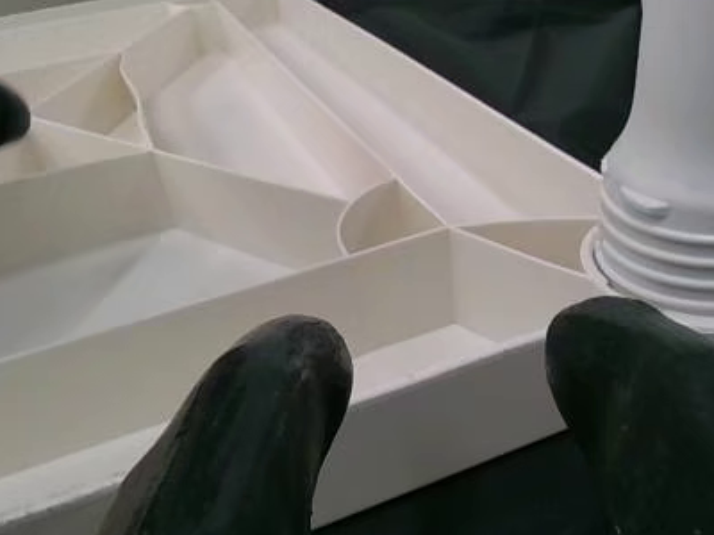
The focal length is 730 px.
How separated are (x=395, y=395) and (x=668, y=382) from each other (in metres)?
0.074

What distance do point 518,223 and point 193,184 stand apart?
0.385 ft

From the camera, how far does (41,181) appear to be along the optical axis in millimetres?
252

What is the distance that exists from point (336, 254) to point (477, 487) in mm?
90

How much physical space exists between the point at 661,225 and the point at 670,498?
0.085m

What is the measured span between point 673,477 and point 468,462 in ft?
0.305

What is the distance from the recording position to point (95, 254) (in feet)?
0.860

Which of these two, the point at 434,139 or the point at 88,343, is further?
the point at 434,139

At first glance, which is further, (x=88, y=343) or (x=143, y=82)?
(x=143, y=82)

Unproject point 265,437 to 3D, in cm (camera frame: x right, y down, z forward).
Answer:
(-0.9, 1.6, 6.8)

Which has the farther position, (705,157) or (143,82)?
(143,82)

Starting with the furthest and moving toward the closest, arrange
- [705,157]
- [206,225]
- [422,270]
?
[206,225]
[422,270]
[705,157]

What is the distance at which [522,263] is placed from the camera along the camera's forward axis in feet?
0.565

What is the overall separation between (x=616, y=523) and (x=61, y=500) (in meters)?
0.086

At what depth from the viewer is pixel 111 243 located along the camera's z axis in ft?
0.871

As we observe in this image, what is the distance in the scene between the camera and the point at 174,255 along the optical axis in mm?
255

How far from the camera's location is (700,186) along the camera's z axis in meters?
0.134

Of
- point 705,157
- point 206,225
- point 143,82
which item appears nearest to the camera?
point 705,157

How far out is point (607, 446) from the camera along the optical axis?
81 millimetres

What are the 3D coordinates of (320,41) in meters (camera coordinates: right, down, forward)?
(-0.021, -0.130, 0.413)

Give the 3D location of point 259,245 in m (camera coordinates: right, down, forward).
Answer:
(-0.033, -0.008, 0.244)

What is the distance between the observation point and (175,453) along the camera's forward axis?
0.222ft

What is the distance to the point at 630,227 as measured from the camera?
5.71 inches
